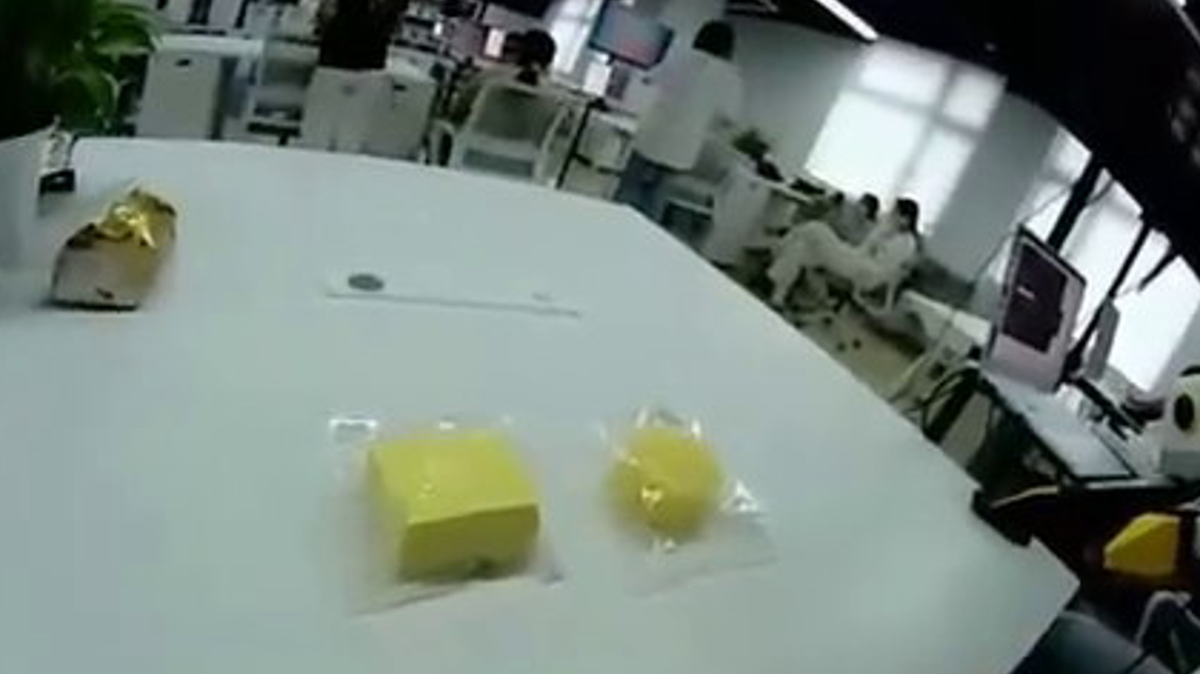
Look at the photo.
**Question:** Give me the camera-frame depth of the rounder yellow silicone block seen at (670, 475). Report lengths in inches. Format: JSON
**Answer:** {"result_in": 17}

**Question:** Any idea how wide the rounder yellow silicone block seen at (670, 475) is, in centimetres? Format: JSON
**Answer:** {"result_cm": 8}

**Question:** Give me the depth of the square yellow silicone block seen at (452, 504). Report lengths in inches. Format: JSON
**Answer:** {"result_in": 12}

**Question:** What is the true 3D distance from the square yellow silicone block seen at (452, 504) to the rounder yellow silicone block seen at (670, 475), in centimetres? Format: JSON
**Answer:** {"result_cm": 16}

